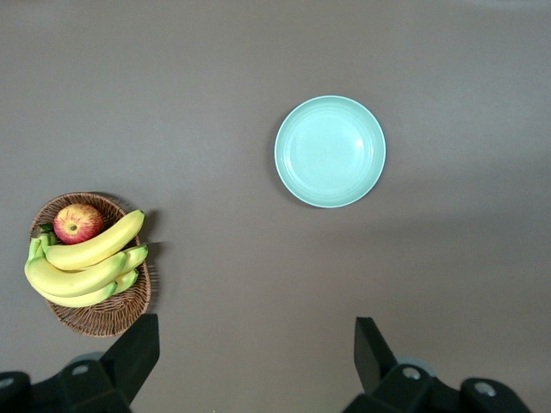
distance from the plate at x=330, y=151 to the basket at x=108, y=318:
0.536 m
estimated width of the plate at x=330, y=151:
0.198 m
